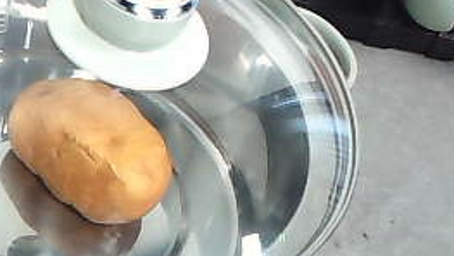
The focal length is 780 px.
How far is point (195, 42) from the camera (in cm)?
32.9
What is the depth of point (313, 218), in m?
0.347
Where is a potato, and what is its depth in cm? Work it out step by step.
Pixel: (80, 134)
Opposite edges: (31, 86), (151, 206)
Apparent size = √((151 − 31)² + (206 − 86)²) = 170 px
True size ≈ 8.9 cm
Depth = focal length × true size / apparent size = 780 × 8.9 / 170 = 40.8 cm
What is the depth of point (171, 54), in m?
0.320
